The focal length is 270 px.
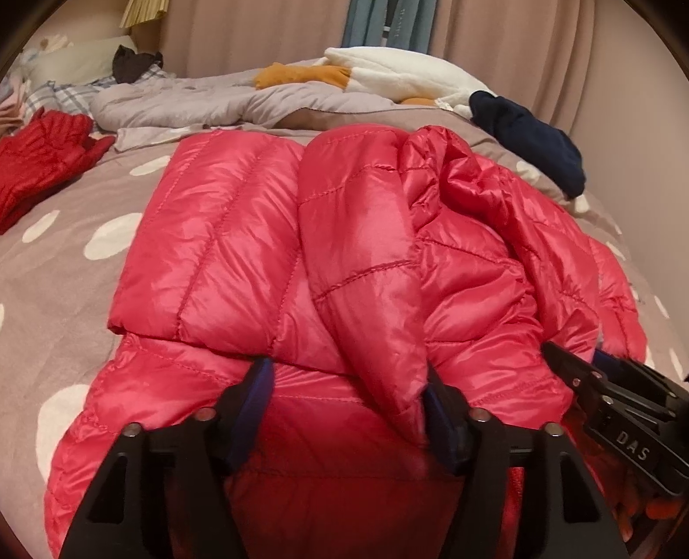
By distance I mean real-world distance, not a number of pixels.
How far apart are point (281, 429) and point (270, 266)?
67 millimetres

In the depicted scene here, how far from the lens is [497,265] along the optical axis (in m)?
0.13

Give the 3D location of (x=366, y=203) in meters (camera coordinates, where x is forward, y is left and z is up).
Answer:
(0.103, -0.009, 0.030)

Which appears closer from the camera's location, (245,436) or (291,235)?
(245,436)

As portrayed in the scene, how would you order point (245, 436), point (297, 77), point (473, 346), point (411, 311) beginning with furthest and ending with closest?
point (297, 77) > point (473, 346) > point (411, 311) > point (245, 436)

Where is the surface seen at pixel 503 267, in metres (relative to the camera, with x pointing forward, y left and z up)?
(0.129, -0.086, 0.008)

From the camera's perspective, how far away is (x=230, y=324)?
0.10 meters

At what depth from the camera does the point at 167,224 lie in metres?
0.12

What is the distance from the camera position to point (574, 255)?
0.13 metres

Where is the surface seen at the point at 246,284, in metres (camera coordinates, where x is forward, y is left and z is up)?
(0.106, 0.040, -0.002)

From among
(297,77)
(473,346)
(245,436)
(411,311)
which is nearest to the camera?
(245,436)

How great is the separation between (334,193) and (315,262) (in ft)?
0.11

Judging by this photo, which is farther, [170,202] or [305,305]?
[170,202]

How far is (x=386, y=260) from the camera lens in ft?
0.32

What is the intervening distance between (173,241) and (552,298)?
8.30 inches

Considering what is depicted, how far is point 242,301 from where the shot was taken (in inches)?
4.05

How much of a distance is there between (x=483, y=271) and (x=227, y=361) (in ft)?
0.42

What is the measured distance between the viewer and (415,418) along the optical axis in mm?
84

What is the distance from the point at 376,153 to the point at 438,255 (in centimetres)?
5.4

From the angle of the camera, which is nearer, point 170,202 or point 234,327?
point 234,327

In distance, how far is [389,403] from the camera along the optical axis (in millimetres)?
87

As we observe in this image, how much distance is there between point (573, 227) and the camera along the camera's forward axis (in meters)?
0.15

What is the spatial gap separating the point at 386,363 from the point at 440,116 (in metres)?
0.48
